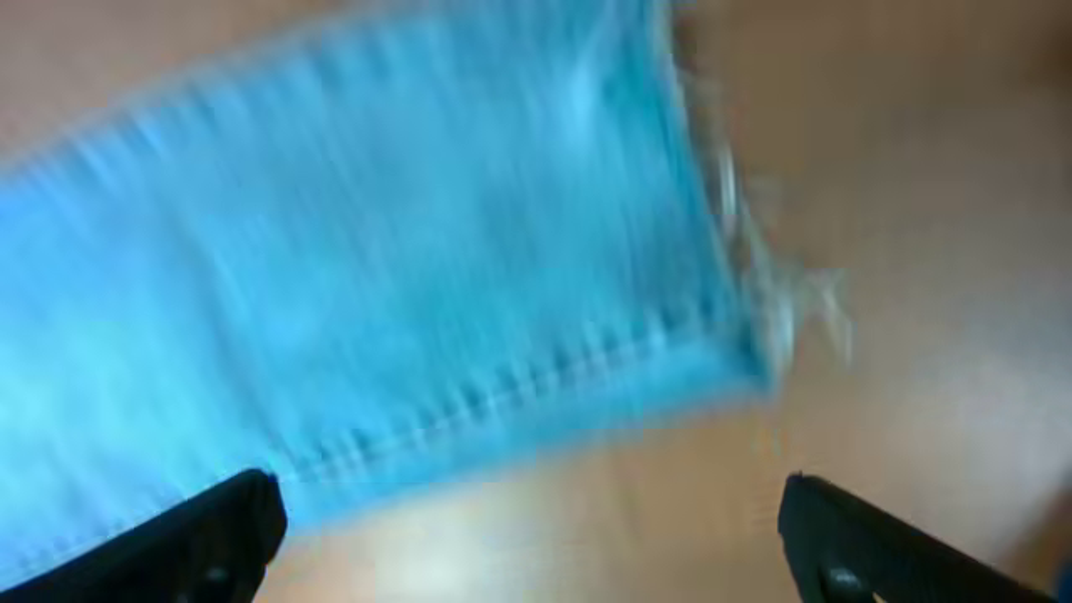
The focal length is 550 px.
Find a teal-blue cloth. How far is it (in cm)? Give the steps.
Pixel: (365, 277)
Edge pixels: (267, 47), (388, 498)
Size in pixels = sqrt((388 - 267)**2 + (498 - 47)**2) = 467 px
True size ~ 15.6 cm
Depth = focal length * true size / size in pixels = 550 * 15.6 / 467 = 18.4 cm
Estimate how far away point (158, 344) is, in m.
0.199
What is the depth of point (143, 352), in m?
0.202
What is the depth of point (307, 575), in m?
0.220
